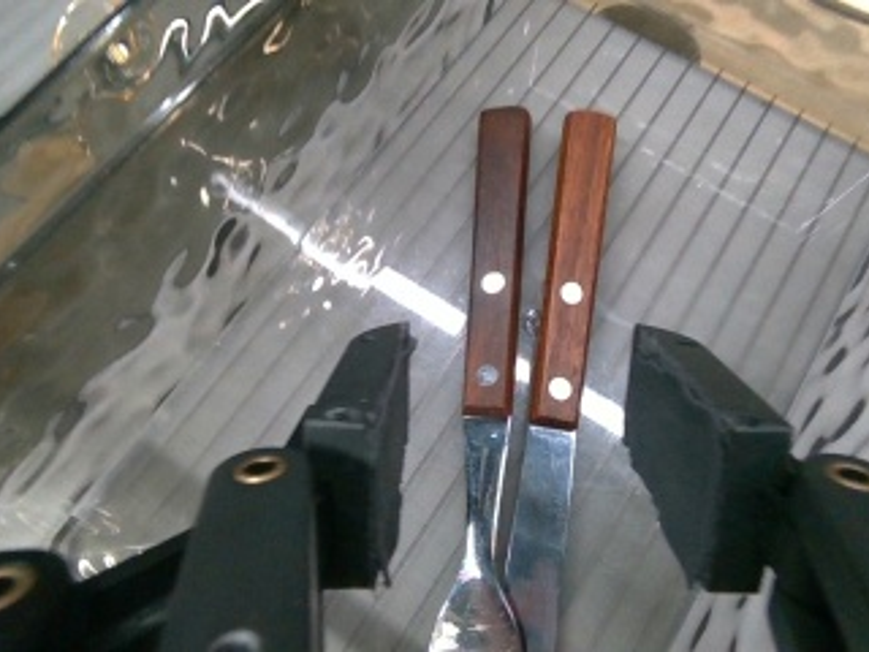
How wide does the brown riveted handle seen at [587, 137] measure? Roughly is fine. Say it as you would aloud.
Thirteen millimetres.
